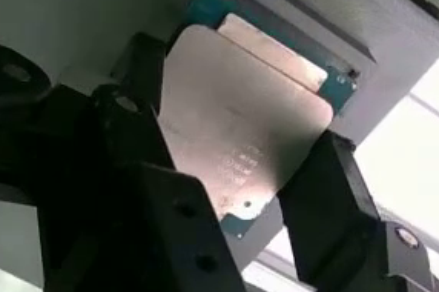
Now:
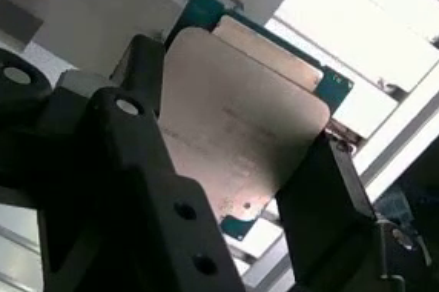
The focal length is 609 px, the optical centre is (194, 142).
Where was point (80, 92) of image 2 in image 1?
on the gripper
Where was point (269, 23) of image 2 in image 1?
hidden
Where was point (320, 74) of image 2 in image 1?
moved
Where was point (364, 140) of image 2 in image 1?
out of view
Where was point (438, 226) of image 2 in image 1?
out of view
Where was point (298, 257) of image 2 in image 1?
on the gripper
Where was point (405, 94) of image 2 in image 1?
out of view
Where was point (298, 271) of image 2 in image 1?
on the gripper
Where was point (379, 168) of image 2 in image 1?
out of view
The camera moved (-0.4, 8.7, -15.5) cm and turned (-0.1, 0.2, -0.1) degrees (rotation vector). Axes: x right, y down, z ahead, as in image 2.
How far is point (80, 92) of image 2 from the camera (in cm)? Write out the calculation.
Same point in image 1: it moves with the camera, so can't triangulate
Depth by eye ≈ 11.8 cm
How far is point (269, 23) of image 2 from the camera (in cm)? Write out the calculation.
Same point in image 1: hidden, so can't triangulate
Depth by eye ≈ 35.8 cm
